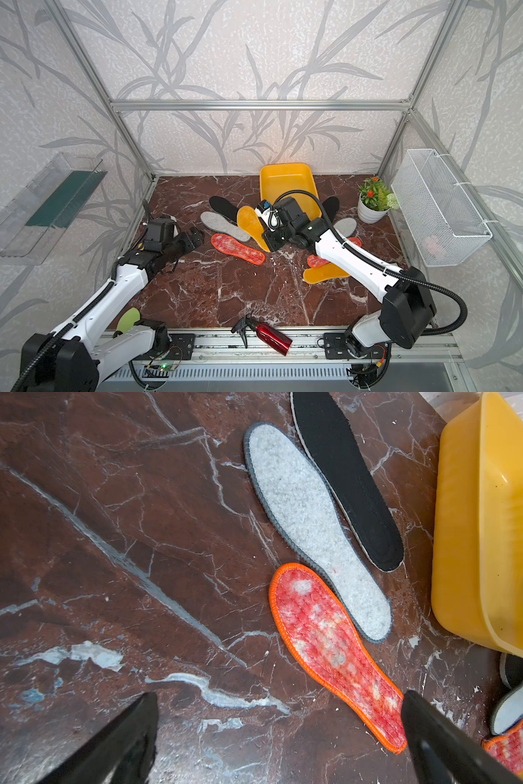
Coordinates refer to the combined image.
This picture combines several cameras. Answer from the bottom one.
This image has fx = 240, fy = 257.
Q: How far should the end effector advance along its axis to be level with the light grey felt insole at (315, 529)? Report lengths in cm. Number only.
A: 18.3
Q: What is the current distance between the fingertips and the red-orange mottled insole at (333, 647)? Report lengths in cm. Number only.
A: 16.4
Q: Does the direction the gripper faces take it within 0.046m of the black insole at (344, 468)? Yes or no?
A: no
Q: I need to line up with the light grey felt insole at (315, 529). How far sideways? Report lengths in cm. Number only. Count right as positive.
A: +3.6
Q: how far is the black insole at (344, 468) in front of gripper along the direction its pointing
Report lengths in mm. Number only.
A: 243
